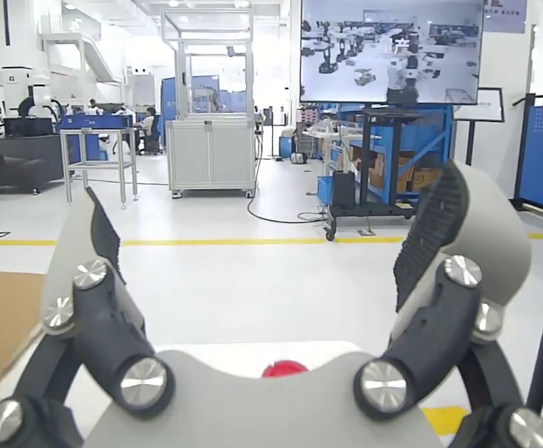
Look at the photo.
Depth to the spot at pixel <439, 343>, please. 0.07 meters
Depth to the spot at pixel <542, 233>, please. 2.30 meters
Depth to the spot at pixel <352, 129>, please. 2.89 meters
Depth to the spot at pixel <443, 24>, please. 2.10 meters
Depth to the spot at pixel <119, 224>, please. 2.88 meters
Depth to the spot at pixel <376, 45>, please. 2.13 meters
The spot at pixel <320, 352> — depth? 0.47 meters
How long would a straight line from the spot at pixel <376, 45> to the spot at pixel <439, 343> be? 2.55 meters
